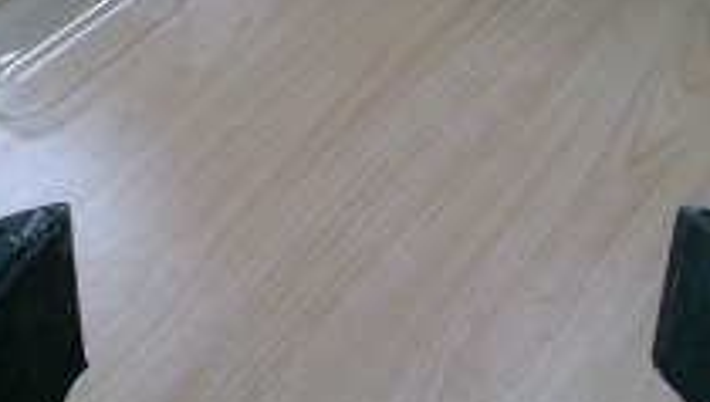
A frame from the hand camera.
> camera to the lid located at 59,32 longer than camera to the spot at 21,376? Write 1 for yes and 0 for no.
1
> Guess how far the spot at 92,228 is from the lens. Report lengths in mm.
311
> Which has the larger depth value, the spot at 569,359 or the spot at 373,278?
spot at 373,278
> What's the straight distance from the spot at 569,359 over to the lid located at 59,32 in mm?
324
> Compared with the spot at 488,339, is the spot at 96,315 farther from the camera? Write 1 for yes and 0 for no.
1
> What is the distance between the camera and the spot at 617,312 in mm?
234
> Distance between the spot at 21,376 and the spot at 92,228 please
Report lengths in mm.
245
